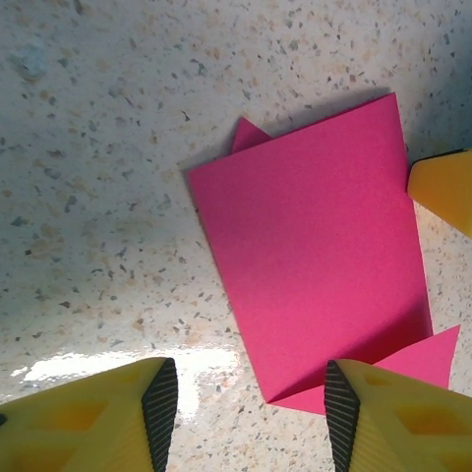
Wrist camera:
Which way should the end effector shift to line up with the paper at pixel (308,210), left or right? Right.
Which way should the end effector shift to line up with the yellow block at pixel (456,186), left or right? Right.
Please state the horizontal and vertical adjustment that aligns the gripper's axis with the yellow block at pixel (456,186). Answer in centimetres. 7.6 centimetres right, 2.5 centimetres up.
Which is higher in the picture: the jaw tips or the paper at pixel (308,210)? The paper at pixel (308,210).
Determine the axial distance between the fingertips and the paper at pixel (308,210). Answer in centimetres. 6.6 centimetres.
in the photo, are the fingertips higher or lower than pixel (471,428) Higher.
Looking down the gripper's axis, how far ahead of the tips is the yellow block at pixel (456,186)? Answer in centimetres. 6.9 centimetres.
